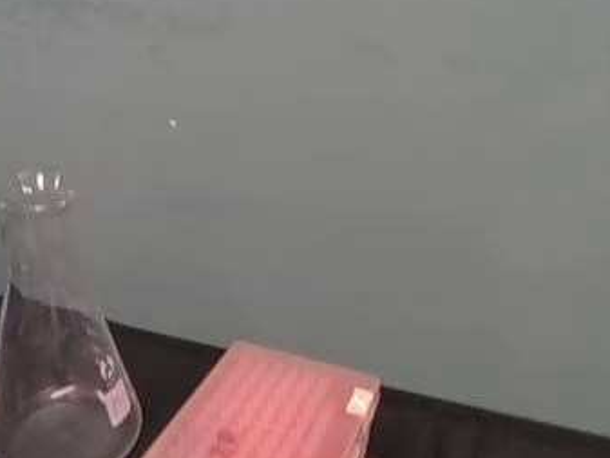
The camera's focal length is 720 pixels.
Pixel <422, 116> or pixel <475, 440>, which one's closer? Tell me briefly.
Pixel <475, 440> is nearer the lens.
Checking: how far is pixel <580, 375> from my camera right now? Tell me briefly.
It's roughly 69 cm from the lens.
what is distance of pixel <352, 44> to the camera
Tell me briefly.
The depth is 63 cm.
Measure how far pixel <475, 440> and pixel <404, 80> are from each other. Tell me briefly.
Around 33 cm.
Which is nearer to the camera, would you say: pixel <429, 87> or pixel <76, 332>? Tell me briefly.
It looks like pixel <76, 332> is nearer.
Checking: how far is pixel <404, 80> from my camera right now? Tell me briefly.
About 63 cm from the camera.
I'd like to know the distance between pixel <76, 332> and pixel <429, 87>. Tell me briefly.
40 cm or so.
